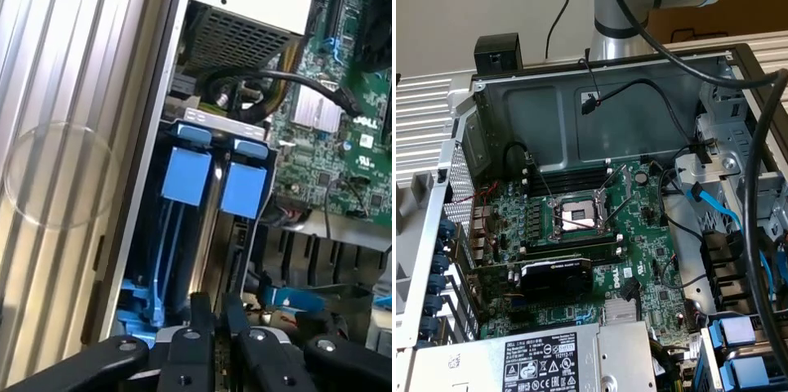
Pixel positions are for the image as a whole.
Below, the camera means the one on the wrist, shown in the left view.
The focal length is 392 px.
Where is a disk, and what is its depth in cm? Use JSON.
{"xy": [59, 176], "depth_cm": 34.3}
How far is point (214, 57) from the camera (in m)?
0.26
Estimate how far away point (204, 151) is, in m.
0.21
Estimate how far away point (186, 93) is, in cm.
21.6
